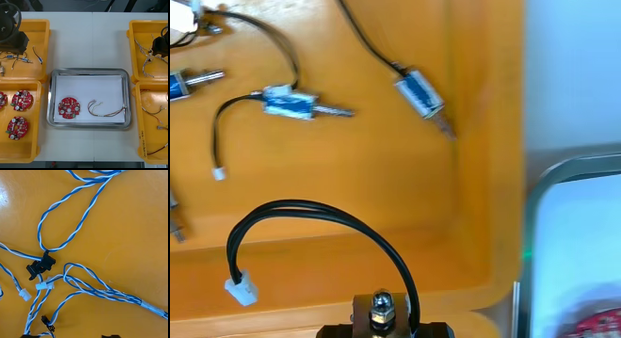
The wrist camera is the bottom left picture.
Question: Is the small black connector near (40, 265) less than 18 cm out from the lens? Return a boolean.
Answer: True

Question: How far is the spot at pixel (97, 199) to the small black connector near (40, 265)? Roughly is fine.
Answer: About 6 cm

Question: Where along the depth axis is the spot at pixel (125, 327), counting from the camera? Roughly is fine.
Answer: About 15 cm

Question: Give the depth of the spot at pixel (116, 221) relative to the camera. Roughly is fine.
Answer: About 13 cm

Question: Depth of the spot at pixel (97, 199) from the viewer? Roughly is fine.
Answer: About 12 cm

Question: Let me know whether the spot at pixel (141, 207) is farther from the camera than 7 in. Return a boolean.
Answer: False

